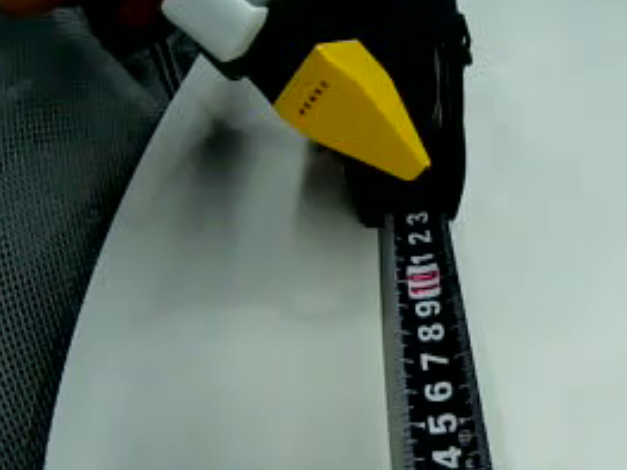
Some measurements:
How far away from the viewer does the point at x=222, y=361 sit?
The point at x=222, y=361 sits about 17.2 centimetres away.
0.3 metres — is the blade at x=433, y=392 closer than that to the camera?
yes
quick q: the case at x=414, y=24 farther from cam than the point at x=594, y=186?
no
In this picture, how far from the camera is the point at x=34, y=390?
Maybe 19.7 centimetres.
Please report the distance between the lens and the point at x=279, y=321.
Its depth is about 17.7 centimetres.
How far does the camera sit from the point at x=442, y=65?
15.6 centimetres.
